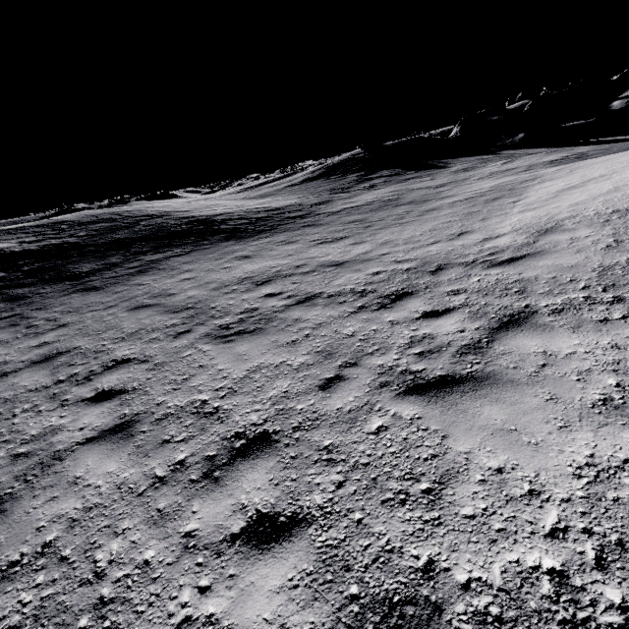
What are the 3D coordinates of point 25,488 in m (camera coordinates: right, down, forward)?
(-3.51, 2.12, 3.81)

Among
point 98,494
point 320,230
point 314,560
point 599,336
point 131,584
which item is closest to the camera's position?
point 314,560

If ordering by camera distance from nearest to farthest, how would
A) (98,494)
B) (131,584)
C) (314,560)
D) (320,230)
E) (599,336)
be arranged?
(314,560) → (131,584) → (98,494) → (599,336) → (320,230)

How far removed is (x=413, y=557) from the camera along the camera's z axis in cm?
226

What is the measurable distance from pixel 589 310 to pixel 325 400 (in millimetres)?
3835

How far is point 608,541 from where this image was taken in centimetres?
205

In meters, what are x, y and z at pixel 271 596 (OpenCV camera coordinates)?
(-0.31, 2.05, 2.29)

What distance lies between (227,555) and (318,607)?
90cm

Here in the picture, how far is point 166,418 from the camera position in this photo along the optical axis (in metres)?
4.45

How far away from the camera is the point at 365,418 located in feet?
12.0

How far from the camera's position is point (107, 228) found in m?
19.7

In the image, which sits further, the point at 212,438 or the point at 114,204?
the point at 114,204

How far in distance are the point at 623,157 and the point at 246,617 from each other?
17.5 meters

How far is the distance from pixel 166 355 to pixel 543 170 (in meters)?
17.6

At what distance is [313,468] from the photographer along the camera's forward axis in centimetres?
321

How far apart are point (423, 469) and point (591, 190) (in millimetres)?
10218

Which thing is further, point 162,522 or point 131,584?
point 162,522

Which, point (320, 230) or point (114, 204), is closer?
point (320, 230)

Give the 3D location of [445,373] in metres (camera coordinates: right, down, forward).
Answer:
(1.65, 0.75, 3.96)

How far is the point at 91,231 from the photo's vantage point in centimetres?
1955

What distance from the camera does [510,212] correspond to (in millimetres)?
9633

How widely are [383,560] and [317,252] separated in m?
9.18

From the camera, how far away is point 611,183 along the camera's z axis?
28.5 feet
